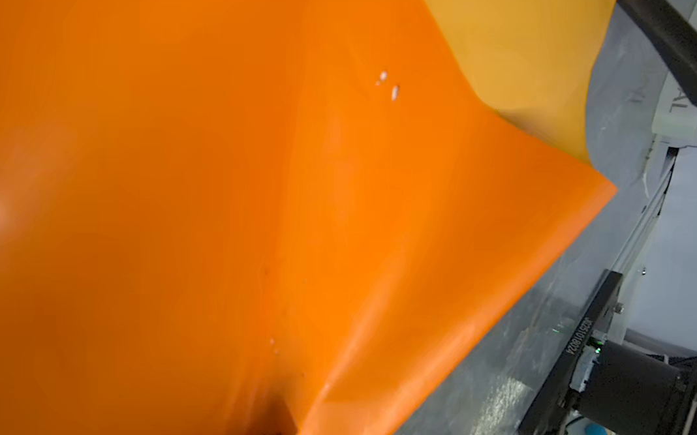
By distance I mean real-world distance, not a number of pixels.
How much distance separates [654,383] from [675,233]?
0.346 metres

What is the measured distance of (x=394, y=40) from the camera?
0.263 ft

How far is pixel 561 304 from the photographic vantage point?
0.300 meters

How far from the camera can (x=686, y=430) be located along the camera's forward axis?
0.328 m

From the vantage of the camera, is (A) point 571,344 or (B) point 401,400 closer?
(B) point 401,400

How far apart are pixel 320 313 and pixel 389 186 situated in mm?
29

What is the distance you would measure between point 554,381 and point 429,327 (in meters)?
0.278

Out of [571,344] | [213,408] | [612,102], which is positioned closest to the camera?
[213,408]

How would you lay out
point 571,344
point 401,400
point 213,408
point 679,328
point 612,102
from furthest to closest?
point 679,328 > point 571,344 > point 612,102 > point 401,400 > point 213,408

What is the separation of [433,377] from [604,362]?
31.0cm

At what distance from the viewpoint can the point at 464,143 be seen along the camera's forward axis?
0.350 feet

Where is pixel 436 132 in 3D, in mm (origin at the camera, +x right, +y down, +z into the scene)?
(18, -17, 98)

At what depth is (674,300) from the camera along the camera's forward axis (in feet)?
2.178

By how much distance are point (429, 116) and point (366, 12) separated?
2.8cm

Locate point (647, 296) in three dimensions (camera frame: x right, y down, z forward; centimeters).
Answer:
(41.6, 10.5, 68.5)

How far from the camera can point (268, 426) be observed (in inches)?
3.52

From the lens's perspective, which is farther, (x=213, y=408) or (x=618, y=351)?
(x=618, y=351)

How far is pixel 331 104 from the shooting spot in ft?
0.241

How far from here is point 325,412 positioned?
0.329 feet

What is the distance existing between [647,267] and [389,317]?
68.2cm

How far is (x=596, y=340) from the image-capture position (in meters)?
0.384

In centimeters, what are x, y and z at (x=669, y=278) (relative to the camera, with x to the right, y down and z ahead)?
(42.4, 7.8, 65.6)
